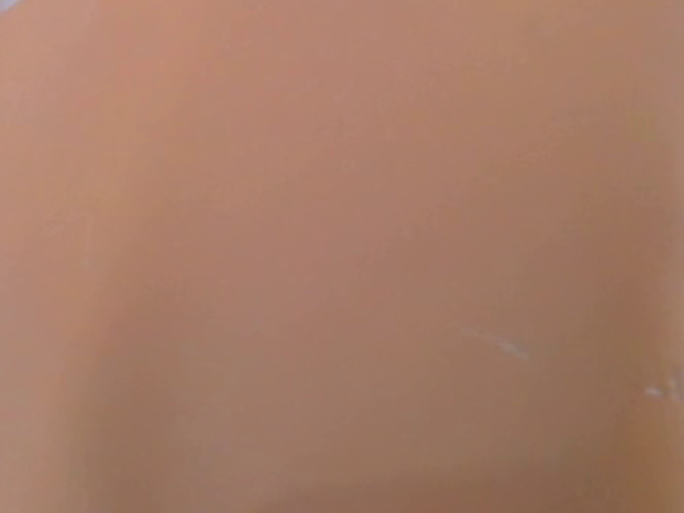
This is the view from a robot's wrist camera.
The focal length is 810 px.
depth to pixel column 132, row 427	10 cm
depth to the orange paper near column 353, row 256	8 cm
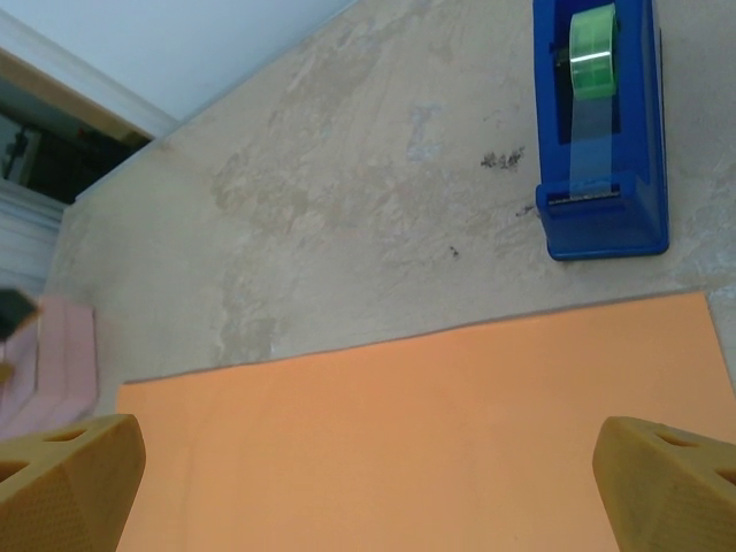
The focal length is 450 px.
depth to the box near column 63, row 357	57 cm
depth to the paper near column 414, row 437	30 cm
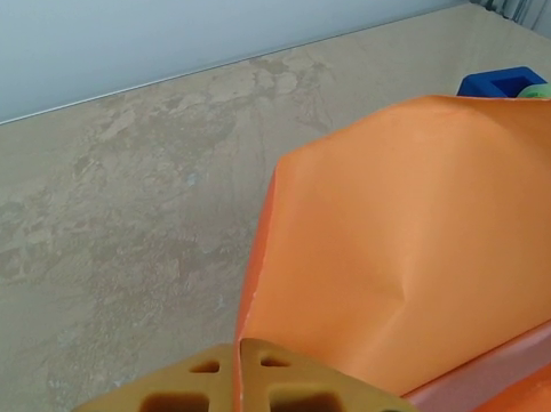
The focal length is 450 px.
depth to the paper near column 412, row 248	10 cm
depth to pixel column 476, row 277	11 cm
